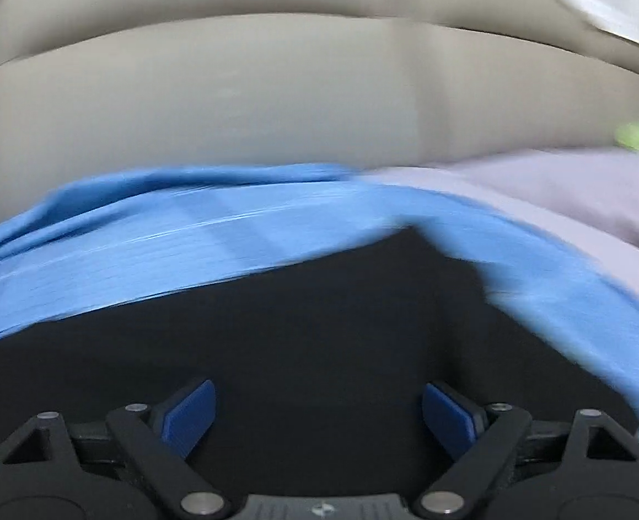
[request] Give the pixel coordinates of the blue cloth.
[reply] (197, 253)
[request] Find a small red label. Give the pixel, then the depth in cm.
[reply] Not in the image
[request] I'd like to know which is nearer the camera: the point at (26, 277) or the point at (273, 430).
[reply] The point at (273, 430)
